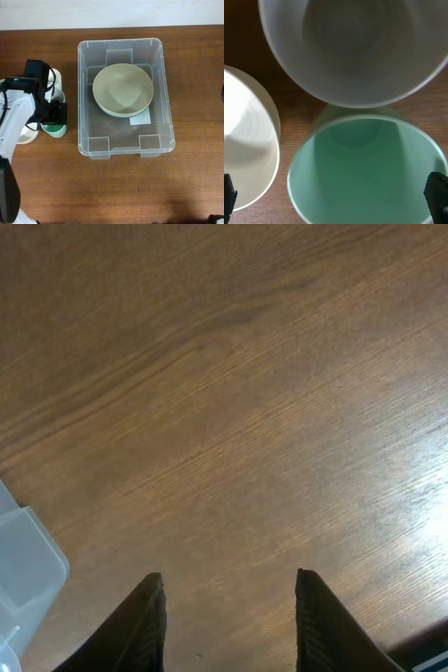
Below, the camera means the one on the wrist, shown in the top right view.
To point the jaws dead-on at the pale grey cup near x=366, y=43, how much should they move horizontally and vertically in the gripper frame? No need to be exact. Write numbers in words.
right: three centimetres, then up: five centimetres

Would a 17 centimetres advance of the TCP along its approach vector fall short of the pale grey cup near x=366, y=43?
no

Teleop check — nudging the hand 2.6 centimetres forward, would it still be short of the mint green cup near x=366, y=168?
yes

The mint green cup near x=366, y=168 — left of the gripper or not?
no

